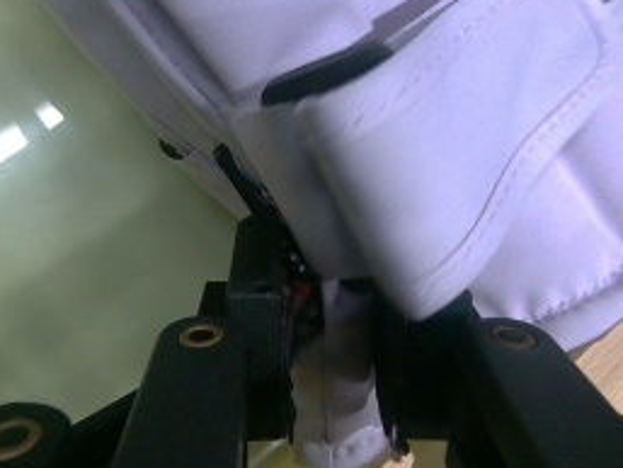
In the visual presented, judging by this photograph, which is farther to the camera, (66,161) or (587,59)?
(66,161)

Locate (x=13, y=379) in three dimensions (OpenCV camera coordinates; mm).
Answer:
(-73, 36, 124)

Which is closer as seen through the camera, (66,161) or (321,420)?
(321,420)

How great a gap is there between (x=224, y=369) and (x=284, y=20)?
4.4cm

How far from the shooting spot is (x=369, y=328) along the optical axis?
86 millimetres

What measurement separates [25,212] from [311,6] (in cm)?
9.7

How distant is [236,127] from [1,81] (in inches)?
3.72

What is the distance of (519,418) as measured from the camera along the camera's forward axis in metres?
0.06

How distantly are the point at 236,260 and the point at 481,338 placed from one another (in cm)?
3.8

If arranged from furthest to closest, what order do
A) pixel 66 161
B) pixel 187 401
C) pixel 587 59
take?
pixel 66 161 → pixel 587 59 → pixel 187 401

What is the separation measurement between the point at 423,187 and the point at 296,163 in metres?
0.02

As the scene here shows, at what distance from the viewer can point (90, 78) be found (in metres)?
0.14

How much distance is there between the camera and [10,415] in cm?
5.9

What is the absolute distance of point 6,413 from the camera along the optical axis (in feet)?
0.20

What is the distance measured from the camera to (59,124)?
131 mm

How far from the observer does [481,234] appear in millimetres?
73

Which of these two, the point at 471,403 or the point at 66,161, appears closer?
the point at 471,403

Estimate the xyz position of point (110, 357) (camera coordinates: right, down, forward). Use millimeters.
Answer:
(-52, 32, 133)

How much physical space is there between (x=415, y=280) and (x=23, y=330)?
0.10 meters

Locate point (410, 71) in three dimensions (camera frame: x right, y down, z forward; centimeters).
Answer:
(1.2, -2.0, 6.6)

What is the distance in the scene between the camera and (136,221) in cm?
13.5

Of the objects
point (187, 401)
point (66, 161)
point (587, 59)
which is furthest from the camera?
point (66, 161)

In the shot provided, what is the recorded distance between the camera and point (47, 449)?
0.179ft
